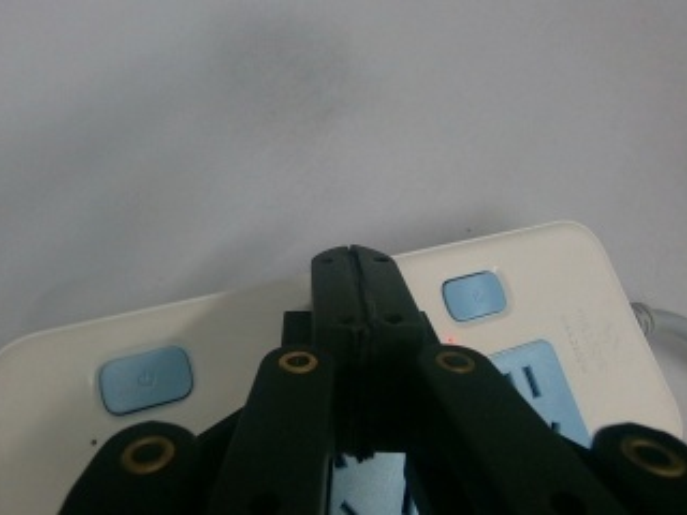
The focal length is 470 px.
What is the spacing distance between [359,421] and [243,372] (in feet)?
0.11

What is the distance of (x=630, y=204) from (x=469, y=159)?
0.07 metres

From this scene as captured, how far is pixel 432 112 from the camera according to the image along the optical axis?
18.4 cm

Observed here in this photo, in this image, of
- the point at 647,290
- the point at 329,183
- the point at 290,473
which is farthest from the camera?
the point at 647,290

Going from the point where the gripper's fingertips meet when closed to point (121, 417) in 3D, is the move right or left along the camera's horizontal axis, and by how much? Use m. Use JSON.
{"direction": "left", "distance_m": 0.046}

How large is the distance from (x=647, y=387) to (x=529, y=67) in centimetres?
13.8

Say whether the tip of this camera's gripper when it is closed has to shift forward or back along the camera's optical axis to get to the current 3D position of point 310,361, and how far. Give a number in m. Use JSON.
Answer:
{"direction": "back", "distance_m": 0.041}

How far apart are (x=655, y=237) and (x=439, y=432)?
17.7cm

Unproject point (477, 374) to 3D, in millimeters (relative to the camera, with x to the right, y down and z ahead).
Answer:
(20, 18, 72)

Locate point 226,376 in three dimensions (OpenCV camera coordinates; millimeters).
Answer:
(-26, 27, 102)

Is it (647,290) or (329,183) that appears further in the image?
(647,290)

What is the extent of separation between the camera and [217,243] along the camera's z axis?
0.14 metres

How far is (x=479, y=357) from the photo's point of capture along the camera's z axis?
0.08 meters

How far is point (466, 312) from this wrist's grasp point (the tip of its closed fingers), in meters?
0.04

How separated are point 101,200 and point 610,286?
0.15 metres

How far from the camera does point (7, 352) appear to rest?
0.09 metres

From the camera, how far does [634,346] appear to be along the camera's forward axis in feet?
0.46

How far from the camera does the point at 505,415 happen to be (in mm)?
63

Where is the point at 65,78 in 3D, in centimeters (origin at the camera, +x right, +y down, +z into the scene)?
(-8.9, -5.7, 14.1)

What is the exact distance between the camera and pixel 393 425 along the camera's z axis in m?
0.08

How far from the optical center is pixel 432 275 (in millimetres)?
126

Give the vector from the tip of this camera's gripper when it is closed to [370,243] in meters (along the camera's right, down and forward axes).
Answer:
(0.009, -0.012, 0.044)

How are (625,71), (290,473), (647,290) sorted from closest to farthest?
1. (290,473)
2. (647,290)
3. (625,71)

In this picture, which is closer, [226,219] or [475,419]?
[475,419]

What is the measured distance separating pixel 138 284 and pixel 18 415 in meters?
0.05

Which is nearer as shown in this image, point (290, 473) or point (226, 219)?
point (290, 473)

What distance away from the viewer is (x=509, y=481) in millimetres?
52
